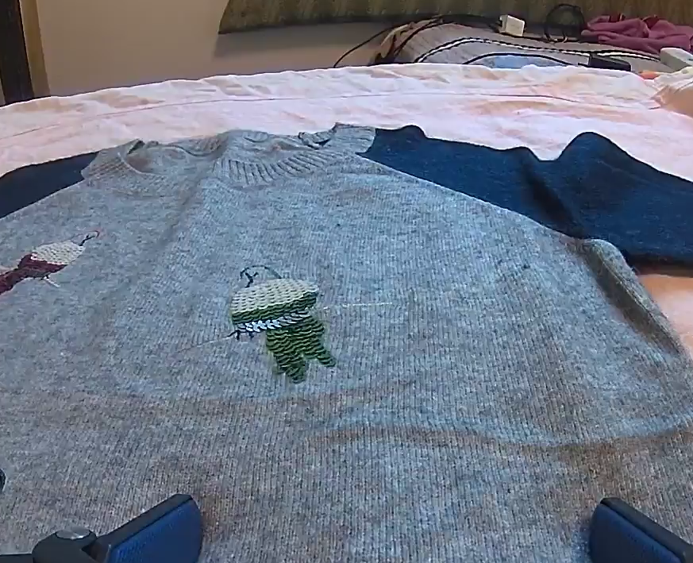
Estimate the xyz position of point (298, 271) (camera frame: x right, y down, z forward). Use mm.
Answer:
(-19, -4, 240)

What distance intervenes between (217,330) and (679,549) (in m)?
0.16

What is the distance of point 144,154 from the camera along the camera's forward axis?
0.37 metres

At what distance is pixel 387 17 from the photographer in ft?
4.10

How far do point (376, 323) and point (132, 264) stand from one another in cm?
12.2

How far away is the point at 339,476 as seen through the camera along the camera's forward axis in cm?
14.6

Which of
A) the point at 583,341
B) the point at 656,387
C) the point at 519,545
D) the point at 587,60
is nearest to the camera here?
the point at 519,545

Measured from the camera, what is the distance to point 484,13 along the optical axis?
125.4 cm

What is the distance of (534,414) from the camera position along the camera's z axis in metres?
0.16

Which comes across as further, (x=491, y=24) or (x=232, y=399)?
(x=491, y=24)

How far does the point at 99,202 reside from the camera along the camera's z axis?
0.32 metres

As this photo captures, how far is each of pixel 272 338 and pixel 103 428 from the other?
0.07 m

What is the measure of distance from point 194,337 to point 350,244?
0.281ft

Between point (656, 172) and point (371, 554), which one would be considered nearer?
point (371, 554)

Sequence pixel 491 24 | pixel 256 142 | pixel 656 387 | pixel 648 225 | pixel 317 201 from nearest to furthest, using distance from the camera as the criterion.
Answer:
pixel 656 387 → pixel 648 225 → pixel 317 201 → pixel 256 142 → pixel 491 24

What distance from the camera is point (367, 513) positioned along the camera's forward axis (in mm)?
135

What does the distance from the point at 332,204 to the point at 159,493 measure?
18.6 centimetres

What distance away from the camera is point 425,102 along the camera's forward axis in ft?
1.54

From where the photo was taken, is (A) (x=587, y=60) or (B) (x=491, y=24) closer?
(A) (x=587, y=60)

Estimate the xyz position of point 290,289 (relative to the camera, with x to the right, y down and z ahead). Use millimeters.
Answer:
(-21, 3, 226)

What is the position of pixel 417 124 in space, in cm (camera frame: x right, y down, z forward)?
(5.0, -11.6, 42.1)

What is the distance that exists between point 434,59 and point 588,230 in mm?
768

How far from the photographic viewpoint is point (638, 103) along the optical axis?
490mm
